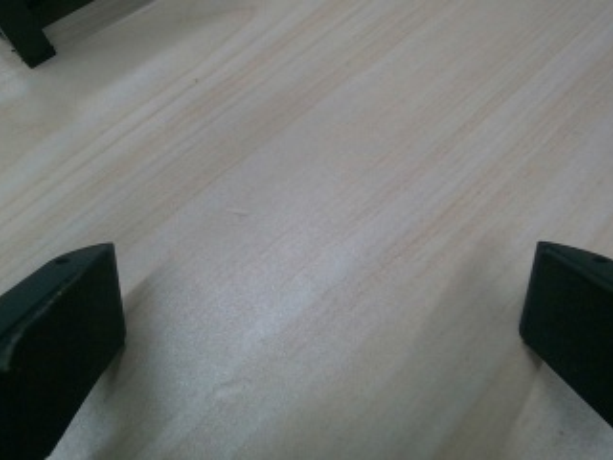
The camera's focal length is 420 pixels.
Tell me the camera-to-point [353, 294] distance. About 5.1 in.
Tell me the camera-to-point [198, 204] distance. About 5.5 in.
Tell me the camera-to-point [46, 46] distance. About 6.8 in.
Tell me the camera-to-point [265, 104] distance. About 6.3 in.
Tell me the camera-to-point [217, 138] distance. About 6.0 in.
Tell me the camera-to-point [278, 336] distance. About 4.8 in.
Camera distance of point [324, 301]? About 5.0 in.
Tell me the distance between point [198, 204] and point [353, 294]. About 2.3 in.
